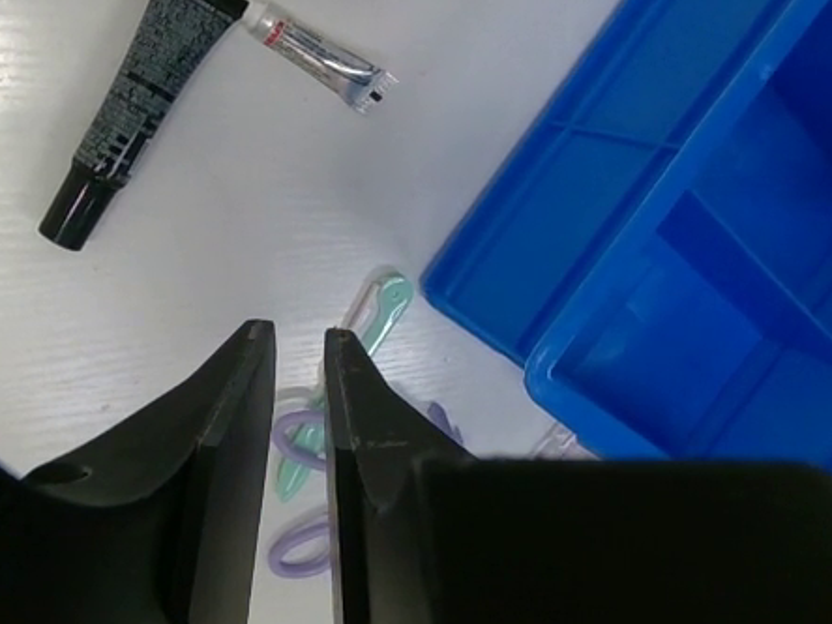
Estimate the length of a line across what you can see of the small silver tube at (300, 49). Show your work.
True size ≈ 5.7 cm
Endpoints: (243, 15), (380, 96)
Size in pixels = √((380 − 243)² + (96 − 15)²) = 159 px
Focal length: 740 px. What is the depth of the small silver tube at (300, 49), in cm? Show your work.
Depth = focal length × true size ÷ size in pixels = 740 × 5.7 ÷ 159 = 26.5 cm
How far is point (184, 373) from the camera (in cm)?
27.6
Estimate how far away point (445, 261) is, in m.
0.293
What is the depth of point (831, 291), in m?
0.355
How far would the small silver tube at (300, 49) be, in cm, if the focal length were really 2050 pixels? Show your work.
Depth = focal length × true size ÷ size in pixels = 2050 × 5.7 ÷ 159 = 73.5 cm
